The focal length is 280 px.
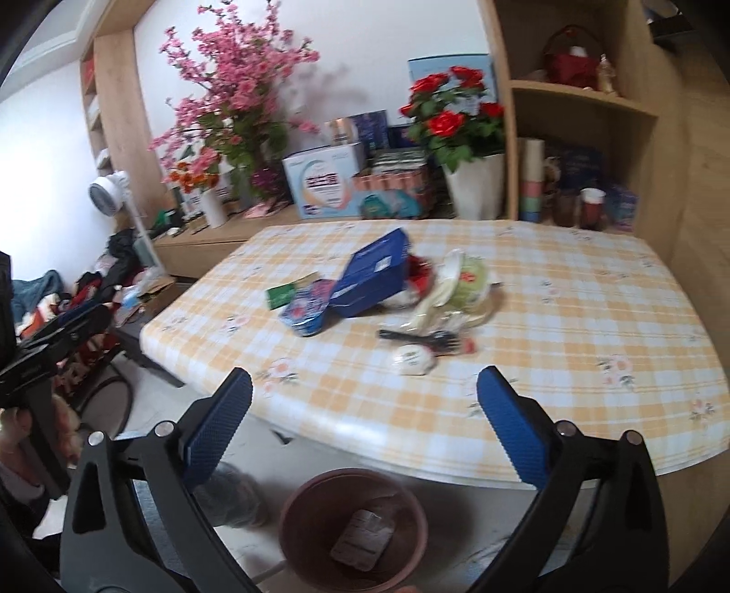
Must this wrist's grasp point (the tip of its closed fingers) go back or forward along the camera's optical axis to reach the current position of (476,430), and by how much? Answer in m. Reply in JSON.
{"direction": "forward", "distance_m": 0.129}

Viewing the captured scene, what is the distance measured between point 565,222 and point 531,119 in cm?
38.9

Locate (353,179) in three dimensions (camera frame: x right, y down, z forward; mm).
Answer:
(-34, -321, 759)

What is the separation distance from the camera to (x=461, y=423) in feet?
0.885

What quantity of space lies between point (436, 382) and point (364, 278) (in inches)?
7.11

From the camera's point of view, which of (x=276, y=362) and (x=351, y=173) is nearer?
(x=276, y=362)

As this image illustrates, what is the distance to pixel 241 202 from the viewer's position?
1.336m

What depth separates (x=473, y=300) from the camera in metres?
0.366

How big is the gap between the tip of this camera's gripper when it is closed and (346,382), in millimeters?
232

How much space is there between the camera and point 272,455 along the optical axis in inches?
29.32

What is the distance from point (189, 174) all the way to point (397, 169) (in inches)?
40.65

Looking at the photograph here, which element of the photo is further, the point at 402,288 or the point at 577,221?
the point at 577,221

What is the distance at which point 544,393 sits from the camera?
0.267 metres

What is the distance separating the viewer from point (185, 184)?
3.610ft

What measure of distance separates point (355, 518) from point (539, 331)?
606 mm

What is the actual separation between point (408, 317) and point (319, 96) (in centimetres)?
103.4

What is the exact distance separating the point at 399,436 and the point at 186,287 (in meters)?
1.259

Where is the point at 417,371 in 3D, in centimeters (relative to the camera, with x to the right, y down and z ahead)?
(6.3, 9.8, 33.3)

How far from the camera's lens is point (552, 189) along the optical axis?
692mm

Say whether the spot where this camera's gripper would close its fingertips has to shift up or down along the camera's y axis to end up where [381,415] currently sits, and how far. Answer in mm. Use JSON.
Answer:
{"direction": "down", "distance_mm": 104}

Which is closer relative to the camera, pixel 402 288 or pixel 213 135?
pixel 402 288

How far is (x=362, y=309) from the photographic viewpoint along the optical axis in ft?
1.395

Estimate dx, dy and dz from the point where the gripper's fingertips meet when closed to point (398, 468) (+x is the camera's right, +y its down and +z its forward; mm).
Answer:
(34, 153, 131)

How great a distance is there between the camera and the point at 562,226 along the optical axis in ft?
2.039

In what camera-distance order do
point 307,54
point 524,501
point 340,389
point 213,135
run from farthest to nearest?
1. point 213,135
2. point 307,54
3. point 524,501
4. point 340,389

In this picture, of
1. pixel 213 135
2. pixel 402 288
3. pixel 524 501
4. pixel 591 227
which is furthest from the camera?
pixel 213 135

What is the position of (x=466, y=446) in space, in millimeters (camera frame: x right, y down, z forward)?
(104, 159, 247)
